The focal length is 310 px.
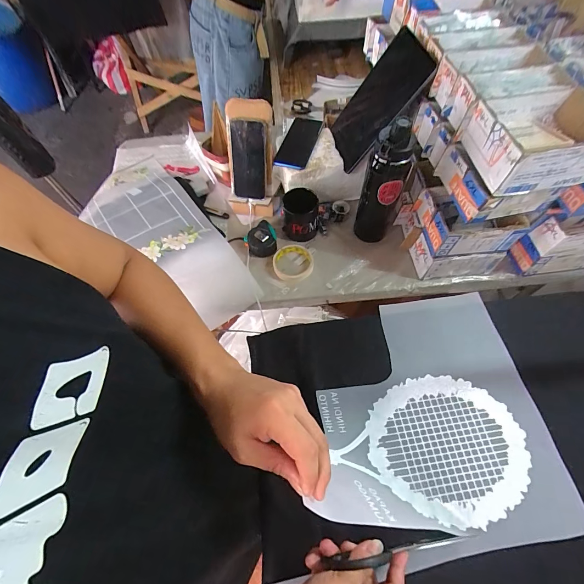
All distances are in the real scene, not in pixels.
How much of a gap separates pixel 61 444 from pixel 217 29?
4.246ft

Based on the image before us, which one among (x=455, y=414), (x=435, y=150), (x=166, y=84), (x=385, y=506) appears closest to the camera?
(x=385, y=506)

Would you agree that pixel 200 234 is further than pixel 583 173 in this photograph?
Yes

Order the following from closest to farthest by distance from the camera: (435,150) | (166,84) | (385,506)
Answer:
(385,506), (435,150), (166,84)

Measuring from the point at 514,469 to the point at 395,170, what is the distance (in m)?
0.499

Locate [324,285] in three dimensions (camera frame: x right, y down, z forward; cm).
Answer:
(7.4, -1.6, 72.2)

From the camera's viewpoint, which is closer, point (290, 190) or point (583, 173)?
point (583, 173)

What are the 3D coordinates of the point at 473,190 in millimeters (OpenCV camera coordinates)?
(309, -174, 536)

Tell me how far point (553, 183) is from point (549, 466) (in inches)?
16.26

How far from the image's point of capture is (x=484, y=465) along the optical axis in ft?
1.366

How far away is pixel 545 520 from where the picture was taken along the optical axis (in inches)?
15.15

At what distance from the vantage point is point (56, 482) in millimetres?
185

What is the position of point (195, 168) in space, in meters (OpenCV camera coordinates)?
(-0.281, -0.361, 0.917)

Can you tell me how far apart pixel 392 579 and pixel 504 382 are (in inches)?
11.80

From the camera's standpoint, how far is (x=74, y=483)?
19.4cm

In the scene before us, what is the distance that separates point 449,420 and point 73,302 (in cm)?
47.1

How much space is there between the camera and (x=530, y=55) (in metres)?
0.562

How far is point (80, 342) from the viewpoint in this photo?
21.2 centimetres

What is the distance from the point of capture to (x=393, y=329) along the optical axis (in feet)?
1.686

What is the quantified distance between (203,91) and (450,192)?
1.166m

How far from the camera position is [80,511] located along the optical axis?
194mm

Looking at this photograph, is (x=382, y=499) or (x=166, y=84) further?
(x=166, y=84)

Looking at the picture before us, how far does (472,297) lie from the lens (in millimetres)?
537
